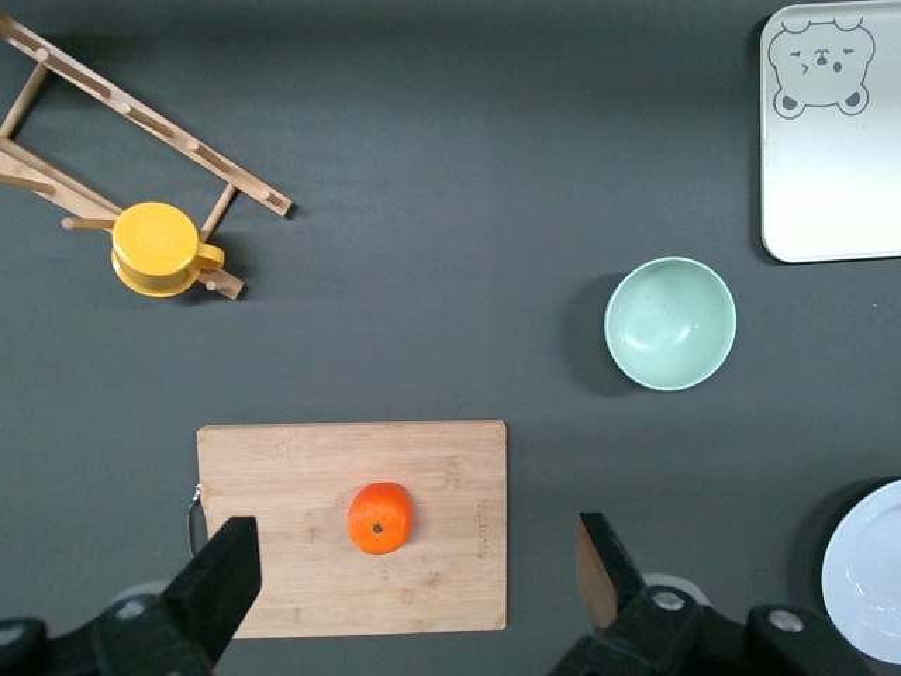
Would you say the orange near (382, 517) is wider than 0.09 metres? Return a boolean.
=> false
